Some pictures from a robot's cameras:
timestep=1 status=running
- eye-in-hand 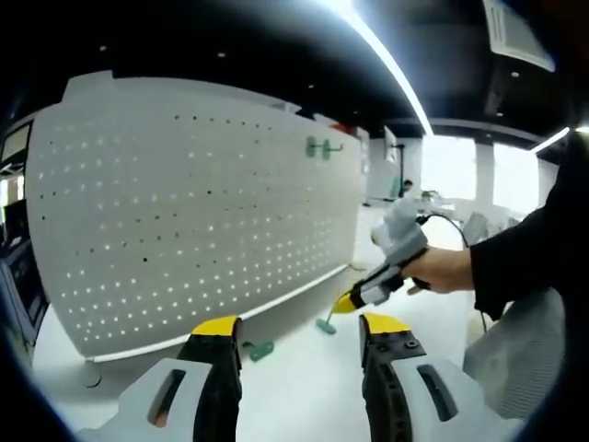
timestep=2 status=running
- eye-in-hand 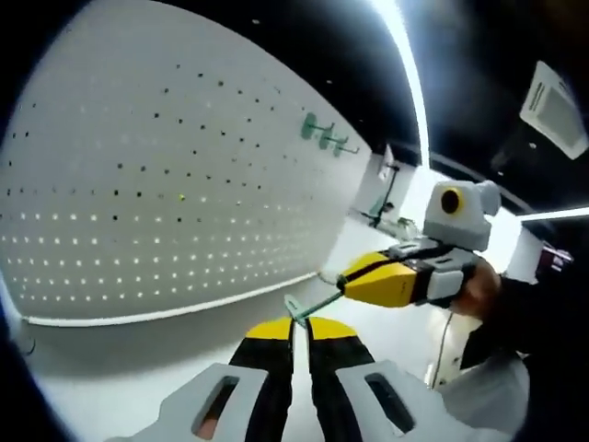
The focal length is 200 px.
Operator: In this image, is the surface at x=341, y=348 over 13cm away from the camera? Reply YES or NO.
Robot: NO
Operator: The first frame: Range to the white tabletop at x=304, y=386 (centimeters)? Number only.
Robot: 18.9
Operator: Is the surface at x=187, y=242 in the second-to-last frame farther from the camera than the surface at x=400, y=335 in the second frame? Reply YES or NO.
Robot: NO
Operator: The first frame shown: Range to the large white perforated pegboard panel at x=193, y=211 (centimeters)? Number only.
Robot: 23.7
